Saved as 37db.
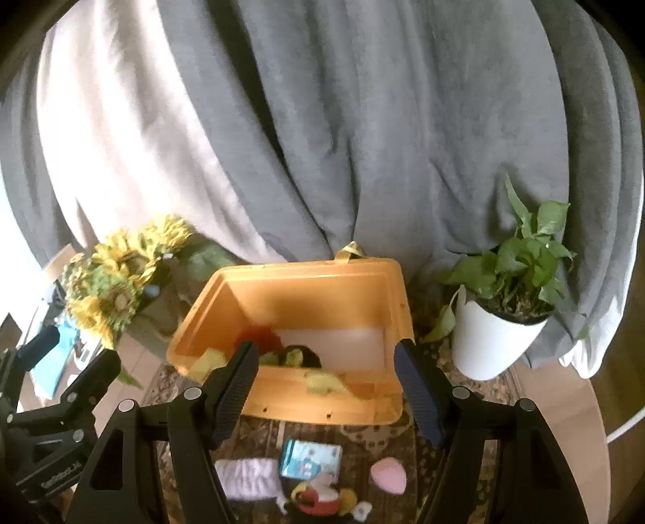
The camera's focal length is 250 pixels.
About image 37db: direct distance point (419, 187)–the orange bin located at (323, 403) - 298 mm.
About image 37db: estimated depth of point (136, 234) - 303 mm.
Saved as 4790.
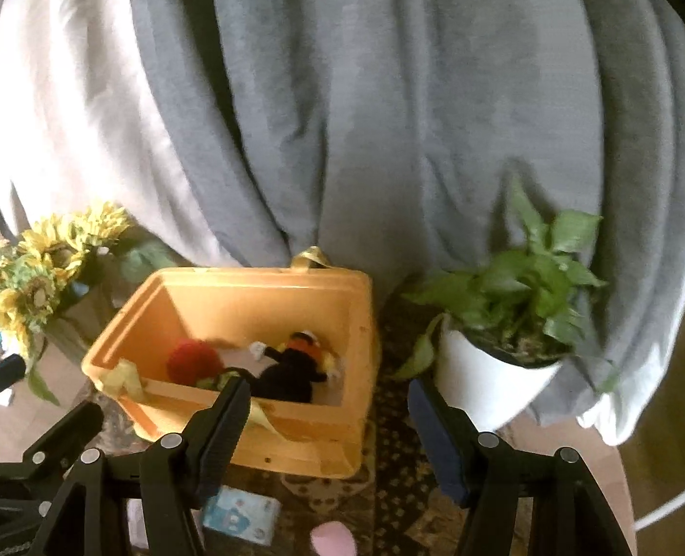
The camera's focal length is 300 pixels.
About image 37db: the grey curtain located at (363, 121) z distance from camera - 231 mm.
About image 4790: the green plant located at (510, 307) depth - 253 mm.
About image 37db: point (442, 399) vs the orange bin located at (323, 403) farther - The orange bin located at (323, 403).
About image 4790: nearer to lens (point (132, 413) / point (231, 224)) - Point (132, 413).
